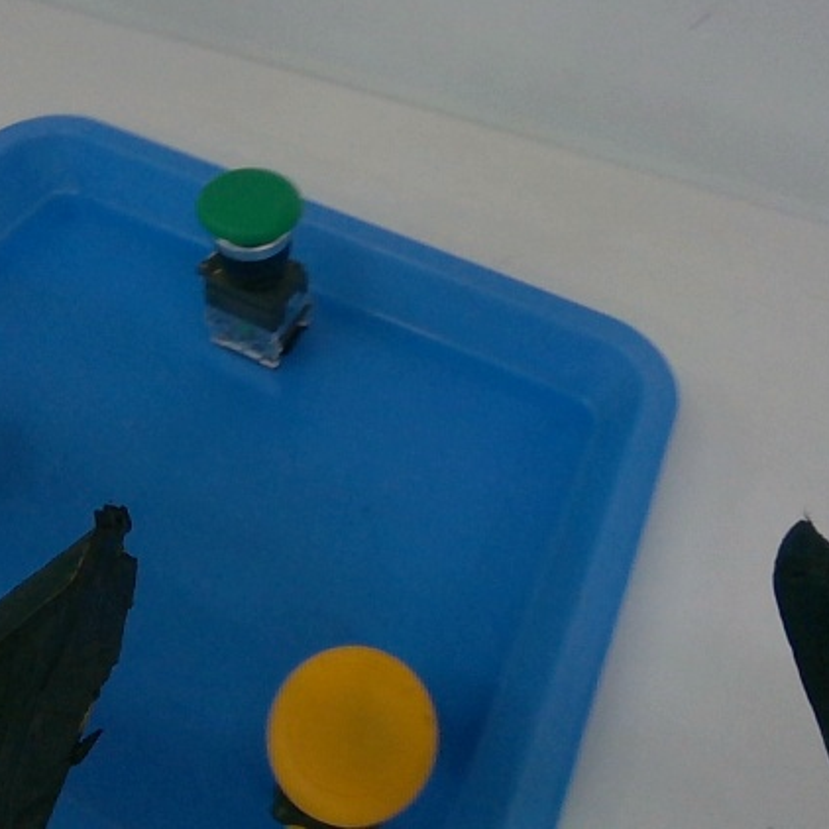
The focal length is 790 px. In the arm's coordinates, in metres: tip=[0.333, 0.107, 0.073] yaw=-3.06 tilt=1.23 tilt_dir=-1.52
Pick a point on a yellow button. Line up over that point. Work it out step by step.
Yellow button: at (350, 735)
Where the gripper would land: (387, 761)
Gap right in the picture ≈ -0.009 m
Gap up in the picture ≈ 0.006 m
Picture right, in the arm's axes = (cos(yaw), sin(yaw)) = (cos(-3.06), sin(-3.06)) = (-0.997, -0.082)
Picture up, in the arm's axes = (-sin(yaw), cos(yaw)) = (0.082, -0.997)
Move = gap right × picture right + gap up × picture up = -0.009 × (-0.997, -0.082) + 0.006 × (0.082, -0.997) = (0.009, -0.005) m
New position = tip + move = (0.333, 0.107) + (0.009, -0.005) = (0.342, 0.102) m
Distance to move = √(0.009² + (-0.005)²) = 0.010 m
Lined up already (within 0.02 m)? 0.010 < 0.02, so yes
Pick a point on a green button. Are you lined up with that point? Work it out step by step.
Green button: at (248, 209)
Where the gripper would land: (387, 761)
Gap right in the picture ≈ -0.053 m
Gap up in the picture ≈ 0.178 m
Picture right, in the arm's axes = (cos(yaw), sin(yaw)) = (cos(-3.06), sin(-3.06)) = (-0.997, -0.082)
Picture up, in the arm's axes = (-sin(yaw), cos(yaw)) = (0.082, -0.997)
Move = gap right × picture right + gap up × picture up = -0.053 × (-0.997, -0.082) + 0.178 × (0.082, -0.997) = (0.067, -0.173) m
New position = tip + move = (0.333, 0.107) + (0.067, -0.173) = (0.400, -0.066) m
Distance to move = √(0.067² + (-0.173)²) = 0.186 m
Lined up (within 0.02 m)? 0.186 ≥ 0.02, so no
